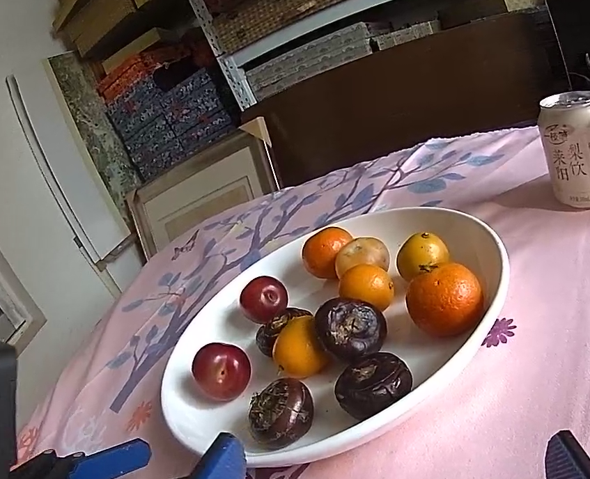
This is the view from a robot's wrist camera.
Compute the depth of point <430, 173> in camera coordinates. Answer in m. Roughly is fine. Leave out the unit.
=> 0.49
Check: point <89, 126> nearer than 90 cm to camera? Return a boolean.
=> false
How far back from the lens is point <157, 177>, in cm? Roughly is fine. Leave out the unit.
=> 153
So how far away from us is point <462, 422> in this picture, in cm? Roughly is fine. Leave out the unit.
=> 19
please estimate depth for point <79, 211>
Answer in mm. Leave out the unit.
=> 1480
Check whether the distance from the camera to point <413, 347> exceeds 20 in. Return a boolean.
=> false
